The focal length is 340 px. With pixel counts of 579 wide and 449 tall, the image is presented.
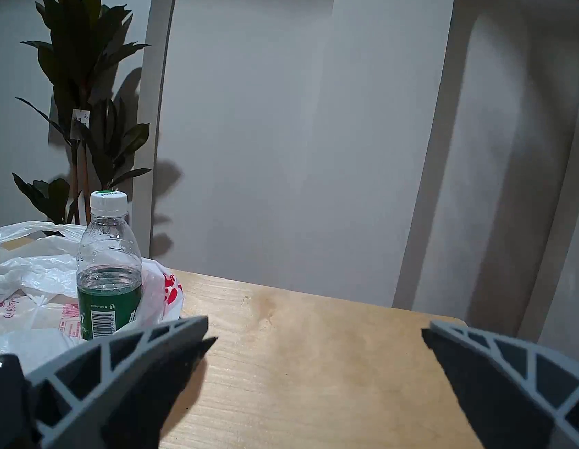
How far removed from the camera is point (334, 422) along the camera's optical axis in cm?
31.2

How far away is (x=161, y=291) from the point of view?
1.194 ft

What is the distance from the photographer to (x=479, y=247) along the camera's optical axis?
165.2 cm

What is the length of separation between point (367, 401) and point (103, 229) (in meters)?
0.317

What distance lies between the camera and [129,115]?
1.514m

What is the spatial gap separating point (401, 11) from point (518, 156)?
3.019 ft

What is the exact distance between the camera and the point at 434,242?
1673 mm

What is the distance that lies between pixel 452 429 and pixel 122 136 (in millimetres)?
1617

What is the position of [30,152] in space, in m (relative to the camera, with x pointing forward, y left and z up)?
(1.826, 1.513, 0.416)

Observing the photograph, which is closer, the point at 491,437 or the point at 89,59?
the point at 491,437

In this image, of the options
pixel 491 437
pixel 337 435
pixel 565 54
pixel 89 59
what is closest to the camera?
pixel 491 437

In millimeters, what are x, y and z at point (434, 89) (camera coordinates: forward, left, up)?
(1348, -611, 582)

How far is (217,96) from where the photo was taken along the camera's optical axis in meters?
1.649

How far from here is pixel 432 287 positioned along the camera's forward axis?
5.646 feet

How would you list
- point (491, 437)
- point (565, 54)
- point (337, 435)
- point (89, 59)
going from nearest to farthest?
point (491, 437), point (337, 435), point (89, 59), point (565, 54)

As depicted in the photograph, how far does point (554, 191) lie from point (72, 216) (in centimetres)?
237.2

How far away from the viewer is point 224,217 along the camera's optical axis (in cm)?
176.5

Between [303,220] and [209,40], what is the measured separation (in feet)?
3.282

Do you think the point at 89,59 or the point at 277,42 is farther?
the point at 277,42

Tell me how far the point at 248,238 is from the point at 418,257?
901 mm

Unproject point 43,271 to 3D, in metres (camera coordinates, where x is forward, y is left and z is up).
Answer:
(0.464, 0.358, -0.067)

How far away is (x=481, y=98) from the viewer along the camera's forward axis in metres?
1.512

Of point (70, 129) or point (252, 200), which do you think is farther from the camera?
point (252, 200)
